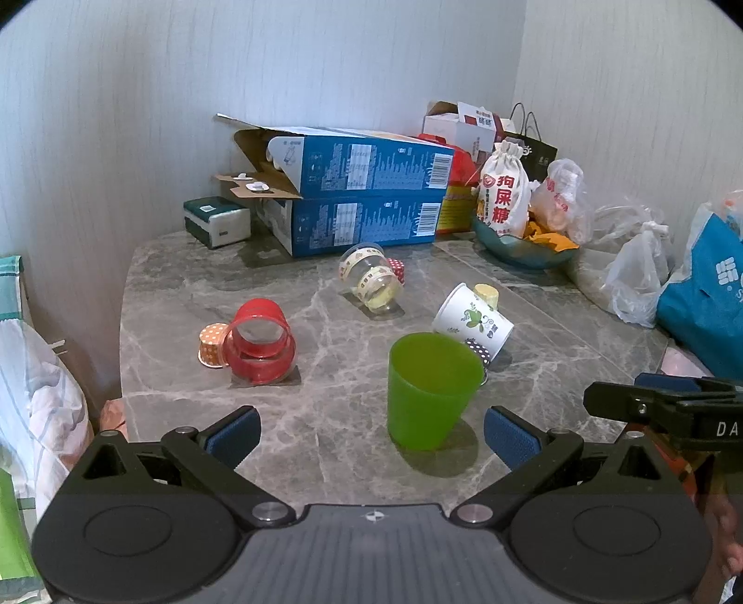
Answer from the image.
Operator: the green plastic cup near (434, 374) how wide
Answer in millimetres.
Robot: 65
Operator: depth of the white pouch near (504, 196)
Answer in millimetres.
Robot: 589
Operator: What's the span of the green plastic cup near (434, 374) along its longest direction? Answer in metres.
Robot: 0.101
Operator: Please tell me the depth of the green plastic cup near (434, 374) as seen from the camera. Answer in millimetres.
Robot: 289
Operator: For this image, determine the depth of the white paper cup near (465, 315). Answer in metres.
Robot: 0.385
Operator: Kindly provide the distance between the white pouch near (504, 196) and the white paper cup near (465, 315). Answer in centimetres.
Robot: 34.7
